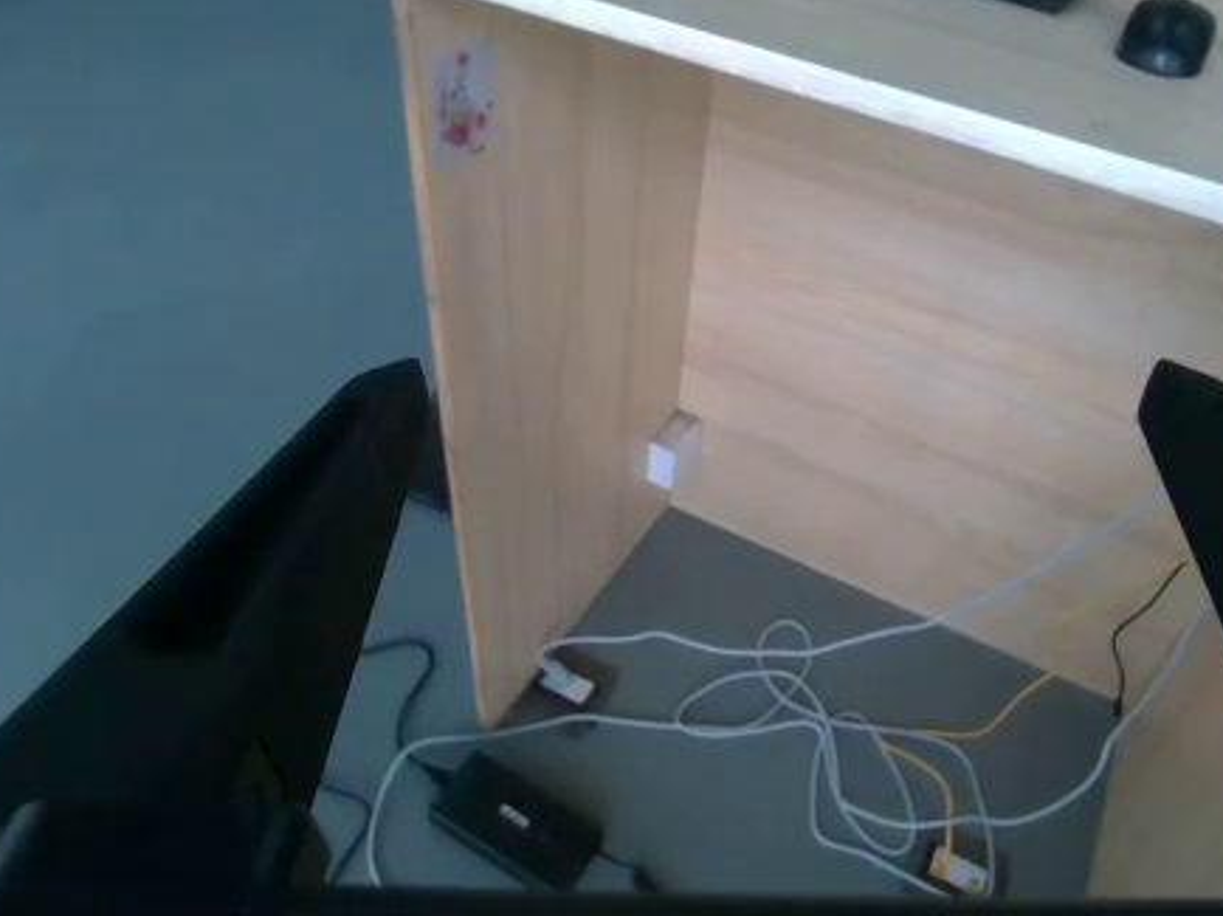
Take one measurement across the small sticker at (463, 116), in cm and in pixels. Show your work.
Physical size ≈ 7.4 cm
Opposite edges: (463, 49), (463, 156)
Apparent size = 156 - 49 = 107 px
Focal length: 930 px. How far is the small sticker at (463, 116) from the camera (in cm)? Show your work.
Depth = focal length × physical size / apparent size = 930 × 7.4 / 107 = 64.3 cm
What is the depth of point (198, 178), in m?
1.928
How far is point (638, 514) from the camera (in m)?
1.350
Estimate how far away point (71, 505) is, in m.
1.381
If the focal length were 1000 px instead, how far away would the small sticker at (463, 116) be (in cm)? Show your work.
Depth = focal length × physical size / apparent size = 1000 × 7.4 / 107 = 69.2 cm
